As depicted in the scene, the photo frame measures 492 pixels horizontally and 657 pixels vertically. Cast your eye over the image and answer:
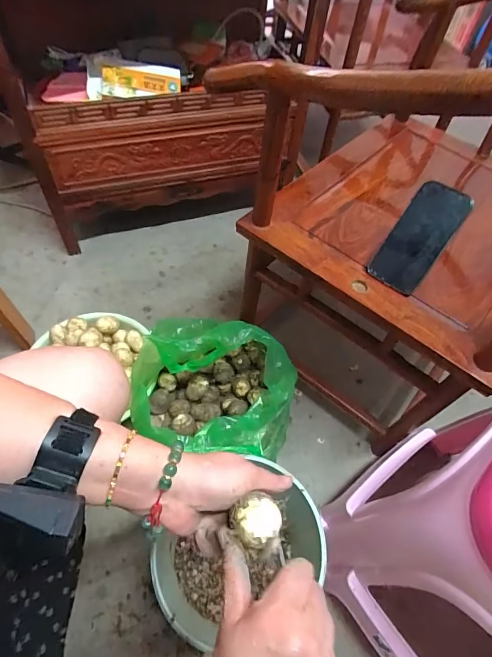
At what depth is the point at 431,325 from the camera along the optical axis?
545 mm

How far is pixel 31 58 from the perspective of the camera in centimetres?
101.4

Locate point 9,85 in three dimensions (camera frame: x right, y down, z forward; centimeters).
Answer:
(-45.6, -46.8, 73.6)

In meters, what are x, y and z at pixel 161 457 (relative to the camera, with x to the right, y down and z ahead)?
(-0.068, 0.104, 0.308)

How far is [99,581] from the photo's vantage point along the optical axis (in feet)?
2.22

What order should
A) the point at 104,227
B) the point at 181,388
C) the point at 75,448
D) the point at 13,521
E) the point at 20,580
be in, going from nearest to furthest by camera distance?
the point at 13,521 < the point at 75,448 < the point at 20,580 < the point at 181,388 < the point at 104,227

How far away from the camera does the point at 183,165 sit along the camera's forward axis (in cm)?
100.5

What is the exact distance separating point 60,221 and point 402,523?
976 millimetres

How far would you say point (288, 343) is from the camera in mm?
1010

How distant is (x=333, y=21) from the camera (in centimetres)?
142.9

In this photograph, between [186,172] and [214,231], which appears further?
[214,231]

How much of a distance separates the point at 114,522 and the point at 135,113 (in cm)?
87.0

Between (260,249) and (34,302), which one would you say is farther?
(34,302)

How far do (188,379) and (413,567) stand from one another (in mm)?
498

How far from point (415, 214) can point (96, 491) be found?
546 mm

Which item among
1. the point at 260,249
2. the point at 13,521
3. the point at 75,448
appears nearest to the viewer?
the point at 13,521

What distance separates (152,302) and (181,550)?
60.4cm

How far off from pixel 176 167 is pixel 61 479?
89.6 centimetres

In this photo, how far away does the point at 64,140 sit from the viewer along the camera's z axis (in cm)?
85.1

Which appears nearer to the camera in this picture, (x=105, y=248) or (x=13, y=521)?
(x=13, y=521)

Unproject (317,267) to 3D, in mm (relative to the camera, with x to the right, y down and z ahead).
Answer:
(111, -95, 594)

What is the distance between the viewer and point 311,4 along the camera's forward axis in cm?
79.1

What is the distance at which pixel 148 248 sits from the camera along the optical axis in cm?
112.2
